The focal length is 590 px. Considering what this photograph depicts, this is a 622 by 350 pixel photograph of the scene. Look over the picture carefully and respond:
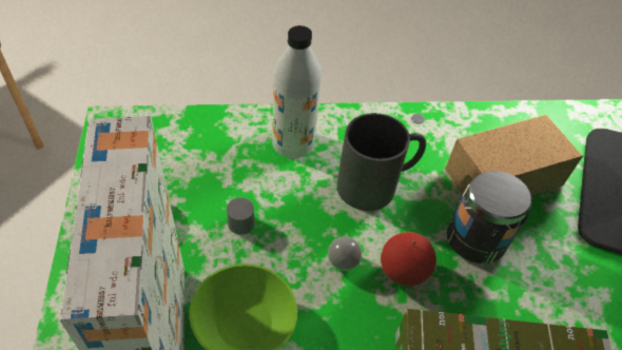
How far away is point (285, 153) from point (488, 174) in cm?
28.4

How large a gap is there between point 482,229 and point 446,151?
20.4 centimetres

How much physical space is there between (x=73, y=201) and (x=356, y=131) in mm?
403

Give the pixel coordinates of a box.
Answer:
(517, 155)

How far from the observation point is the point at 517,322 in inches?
25.64

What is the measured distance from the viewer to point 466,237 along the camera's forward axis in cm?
74.6

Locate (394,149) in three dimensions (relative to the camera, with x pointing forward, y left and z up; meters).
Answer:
(0.812, -0.112, 0.034)

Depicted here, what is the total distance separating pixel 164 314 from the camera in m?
0.533

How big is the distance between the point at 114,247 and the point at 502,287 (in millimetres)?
512

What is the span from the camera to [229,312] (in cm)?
70.3

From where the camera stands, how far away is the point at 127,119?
1.696 feet

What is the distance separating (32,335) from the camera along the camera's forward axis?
1592 millimetres

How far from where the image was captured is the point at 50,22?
2.467 meters

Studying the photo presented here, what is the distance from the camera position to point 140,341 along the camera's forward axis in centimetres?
43.3

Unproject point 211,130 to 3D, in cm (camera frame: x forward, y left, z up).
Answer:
(89.5, 15.3, 6.9)

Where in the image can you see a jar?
(488, 216)
